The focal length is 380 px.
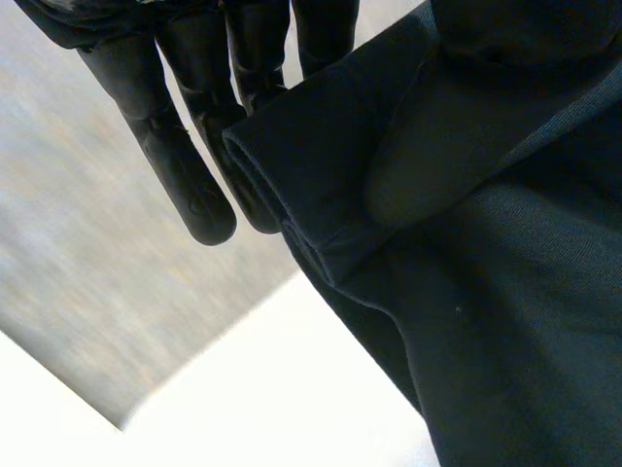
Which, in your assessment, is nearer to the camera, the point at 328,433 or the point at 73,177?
the point at 328,433

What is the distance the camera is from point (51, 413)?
56.2cm

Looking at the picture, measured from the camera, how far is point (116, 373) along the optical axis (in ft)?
2.19

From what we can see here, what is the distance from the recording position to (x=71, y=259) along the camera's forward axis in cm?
61.6

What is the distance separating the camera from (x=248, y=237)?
2.309 feet

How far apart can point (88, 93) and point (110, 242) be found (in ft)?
0.77

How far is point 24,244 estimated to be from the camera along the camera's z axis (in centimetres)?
59.2

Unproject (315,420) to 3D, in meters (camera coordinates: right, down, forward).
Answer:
(0.004, 0.194, 0.400)

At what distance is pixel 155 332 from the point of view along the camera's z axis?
67.8 centimetres

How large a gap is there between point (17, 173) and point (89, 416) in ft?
1.33

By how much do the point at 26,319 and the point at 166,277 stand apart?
8.75 inches

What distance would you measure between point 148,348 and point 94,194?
11.16 inches

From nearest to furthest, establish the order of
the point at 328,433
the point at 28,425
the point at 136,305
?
the point at 328,433 < the point at 28,425 < the point at 136,305

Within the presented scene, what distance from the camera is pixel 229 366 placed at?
0.61 metres

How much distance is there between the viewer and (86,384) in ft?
2.15

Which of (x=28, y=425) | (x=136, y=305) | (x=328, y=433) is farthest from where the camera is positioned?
(x=136, y=305)

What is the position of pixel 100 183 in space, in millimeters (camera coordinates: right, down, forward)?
(-341, -86, 612)

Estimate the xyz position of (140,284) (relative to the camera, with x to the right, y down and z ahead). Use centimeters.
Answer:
(-29.6, 8.3, 65.6)

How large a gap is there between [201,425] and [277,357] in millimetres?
135

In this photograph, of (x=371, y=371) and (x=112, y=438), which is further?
(x=112, y=438)

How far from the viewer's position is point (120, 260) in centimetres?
64.1

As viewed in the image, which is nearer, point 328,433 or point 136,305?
point 328,433

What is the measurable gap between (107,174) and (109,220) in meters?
0.07
